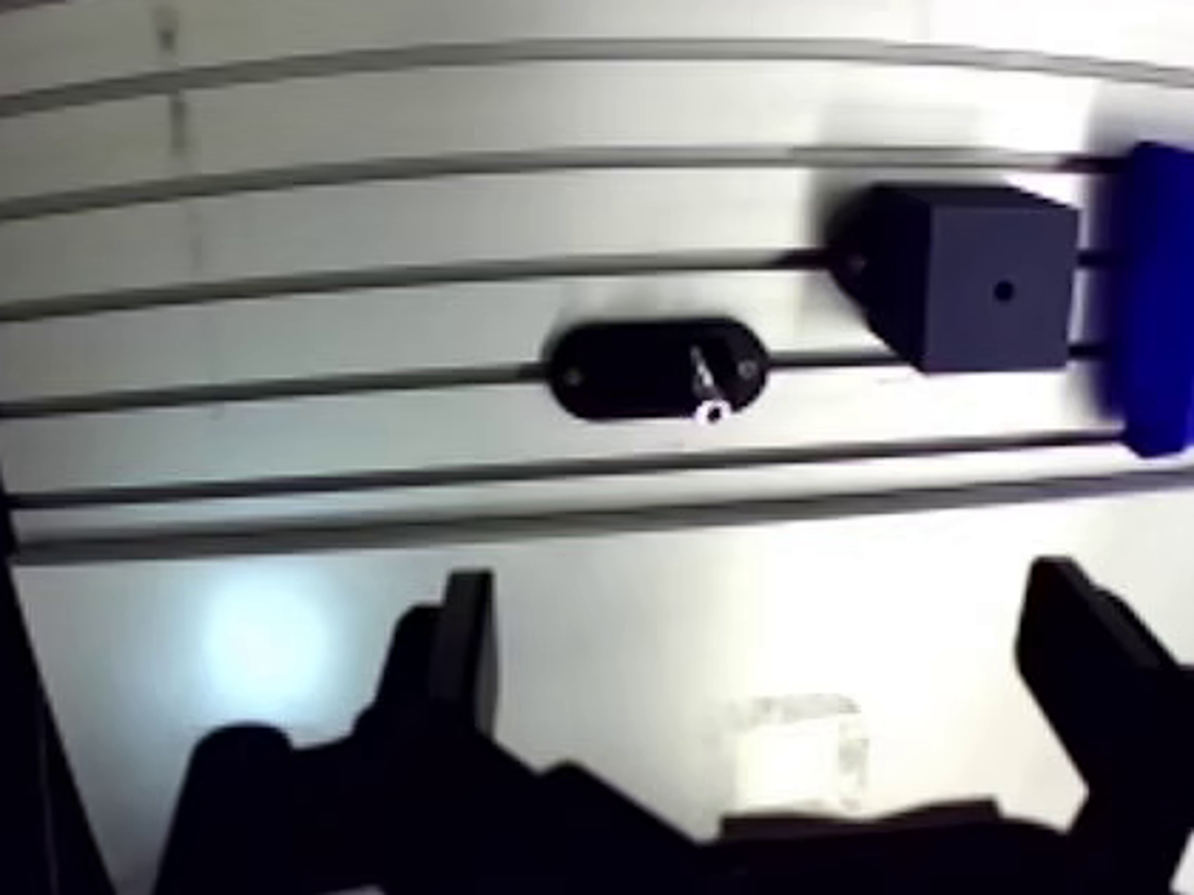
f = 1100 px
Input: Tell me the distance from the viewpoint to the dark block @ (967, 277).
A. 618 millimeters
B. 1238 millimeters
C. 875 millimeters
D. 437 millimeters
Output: D. 437 millimeters
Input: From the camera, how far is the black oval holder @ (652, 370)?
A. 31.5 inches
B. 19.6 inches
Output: B. 19.6 inches
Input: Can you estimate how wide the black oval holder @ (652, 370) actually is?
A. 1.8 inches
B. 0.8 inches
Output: A. 1.8 inches
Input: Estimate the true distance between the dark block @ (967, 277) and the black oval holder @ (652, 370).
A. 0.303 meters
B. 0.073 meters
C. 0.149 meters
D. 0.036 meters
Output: C. 0.149 meters
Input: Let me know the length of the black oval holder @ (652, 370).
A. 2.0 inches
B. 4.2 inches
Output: B. 4.2 inches
